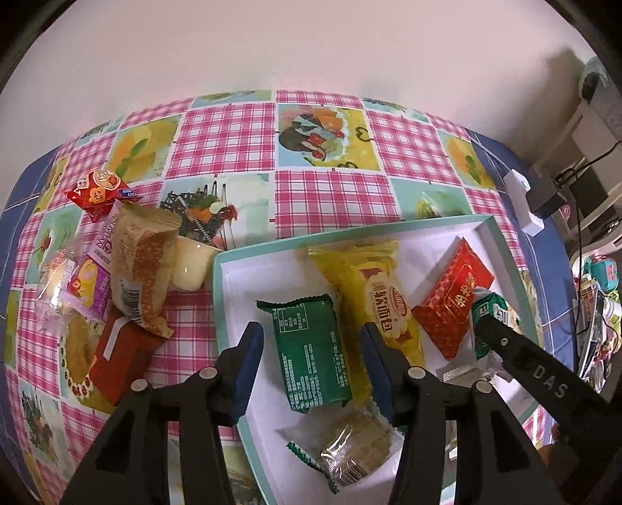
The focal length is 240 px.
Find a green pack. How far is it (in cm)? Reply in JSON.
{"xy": [314, 372], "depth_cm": 14.0}
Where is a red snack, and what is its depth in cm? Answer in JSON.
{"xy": [443, 312], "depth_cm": 17.9}
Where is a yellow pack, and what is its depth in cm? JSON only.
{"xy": [361, 272], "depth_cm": 14.7}
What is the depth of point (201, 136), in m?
0.24
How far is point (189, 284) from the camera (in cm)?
16.5
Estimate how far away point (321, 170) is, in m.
0.24
